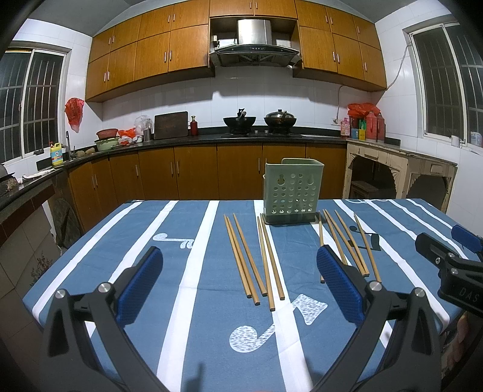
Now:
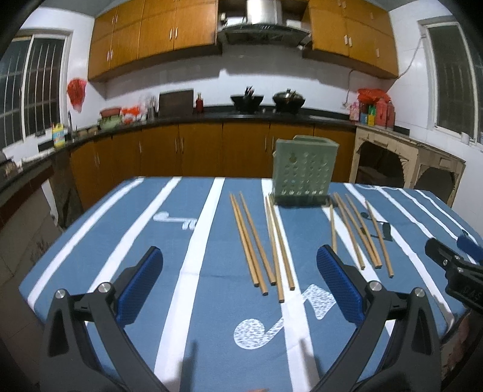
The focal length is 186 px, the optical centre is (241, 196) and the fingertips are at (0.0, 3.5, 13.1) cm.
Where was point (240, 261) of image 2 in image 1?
[234, 276]
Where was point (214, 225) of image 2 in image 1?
[210, 245]
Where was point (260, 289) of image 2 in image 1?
[253, 300]
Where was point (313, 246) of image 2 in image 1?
[302, 260]
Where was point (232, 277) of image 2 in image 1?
[227, 290]
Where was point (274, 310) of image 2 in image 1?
[266, 318]
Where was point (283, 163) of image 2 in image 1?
[272, 185]
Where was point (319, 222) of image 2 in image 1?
[308, 238]
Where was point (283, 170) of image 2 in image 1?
[272, 191]
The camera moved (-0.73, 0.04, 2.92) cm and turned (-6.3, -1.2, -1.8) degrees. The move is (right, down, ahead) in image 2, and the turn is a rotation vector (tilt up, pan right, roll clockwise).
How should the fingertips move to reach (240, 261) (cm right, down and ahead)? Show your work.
Match in image 1: (234, 276)
Lens distortion: small
Without the rotation = (234, 276) rotated by (6.3, 1.2, 1.8) degrees = (236, 253)
Parallax in y = 253 - 261 = -8 px, too small to triangulate
Depth ≈ 25.9 cm
Right of the camera ≈ -0.1 cm
Down from the camera ≈ 9.4 cm
From the fingertips = (right, down, depth) - fingertips = (-0.1, 9.4, 25.9) - (0.0, 3.5, 13.1) = (-0.1, 5.9, 12.8) cm
Is that point where the fingertips would close? no
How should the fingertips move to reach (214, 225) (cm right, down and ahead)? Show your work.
Match in image 1: (210, 245)
Lens distortion: small
Without the rotation = (210, 245) rotated by (6.3, 1.2, 1.8) degrees = (213, 223)
Parallax in y = 223 - 225 = -2 px, too small to triangulate
Depth ≈ 33.7 cm
Right of the camera = (x - centre x) * depth / focal length = (214 - 241) * 33.7 / 186 = -4.9 cm
Down from the camera = (y - centre y) * depth / focal length = (225 - 196) * 33.7 / 186 = 5.3 cm
From the fingertips = (right, down, depth) - fingertips = (-4.9, 5.3, 33.7) - (0.0, 3.5, 13.1) = (-4.9, 1.8, 20.6) cm
Is that point where the fingertips would close? no
